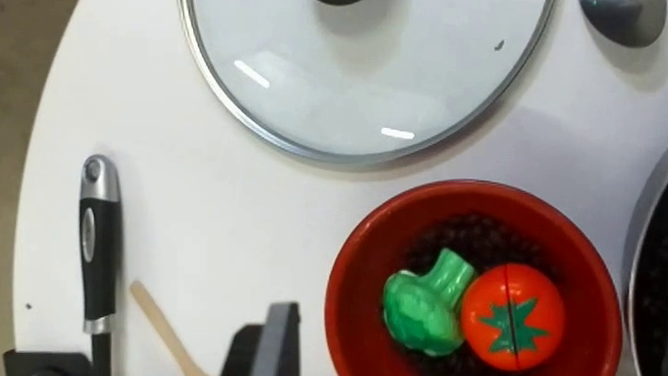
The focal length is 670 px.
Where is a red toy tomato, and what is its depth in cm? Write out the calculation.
Pixel: (511, 312)
Opposite edges: (513, 264), (513, 370)
Apparent size = 370 - 264 = 106 px
Physical size: about 5.8 cm
Depth = focal length * physical size / apparent size = 670 * 5.8 / 106 = 36.7 cm
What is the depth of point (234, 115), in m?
0.453
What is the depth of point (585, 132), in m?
0.389
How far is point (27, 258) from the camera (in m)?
0.544
